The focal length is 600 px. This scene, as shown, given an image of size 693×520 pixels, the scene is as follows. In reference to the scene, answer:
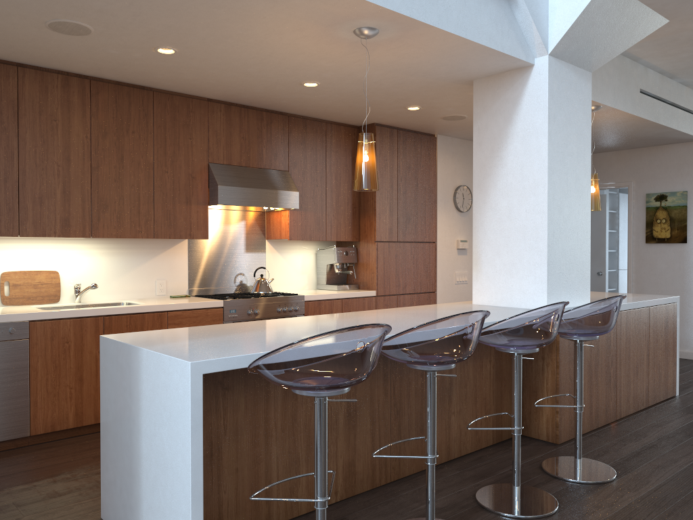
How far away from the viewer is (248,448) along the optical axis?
263cm

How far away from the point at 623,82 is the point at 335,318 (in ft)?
12.1

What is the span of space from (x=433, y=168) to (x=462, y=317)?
424 cm

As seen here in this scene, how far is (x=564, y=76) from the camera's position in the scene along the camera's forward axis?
408cm

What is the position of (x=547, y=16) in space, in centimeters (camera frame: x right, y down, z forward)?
(132, -159, 393)

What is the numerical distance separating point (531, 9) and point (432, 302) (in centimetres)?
334

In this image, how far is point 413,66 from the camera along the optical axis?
4051 mm

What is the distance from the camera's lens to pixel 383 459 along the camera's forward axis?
319 cm

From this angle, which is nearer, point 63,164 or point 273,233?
point 63,164

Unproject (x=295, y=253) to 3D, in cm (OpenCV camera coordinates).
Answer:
(-51, -6, 596)

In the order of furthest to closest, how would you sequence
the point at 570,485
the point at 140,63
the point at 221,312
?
the point at 221,312, the point at 140,63, the point at 570,485

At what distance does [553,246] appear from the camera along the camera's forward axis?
4017mm

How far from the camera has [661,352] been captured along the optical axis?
4.94m

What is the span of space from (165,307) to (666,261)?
5790mm

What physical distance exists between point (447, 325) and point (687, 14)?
3.34 meters

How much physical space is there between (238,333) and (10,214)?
2.11m

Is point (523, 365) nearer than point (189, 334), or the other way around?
point (189, 334)

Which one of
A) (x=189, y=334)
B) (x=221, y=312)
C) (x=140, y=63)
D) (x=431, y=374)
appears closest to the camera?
(x=431, y=374)

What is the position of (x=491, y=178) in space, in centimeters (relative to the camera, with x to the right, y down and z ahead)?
(104, -58, 428)

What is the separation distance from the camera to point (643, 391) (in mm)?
4719

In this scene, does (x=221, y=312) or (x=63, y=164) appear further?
(x=221, y=312)

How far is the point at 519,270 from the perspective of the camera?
162 inches

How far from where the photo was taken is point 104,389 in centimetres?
277
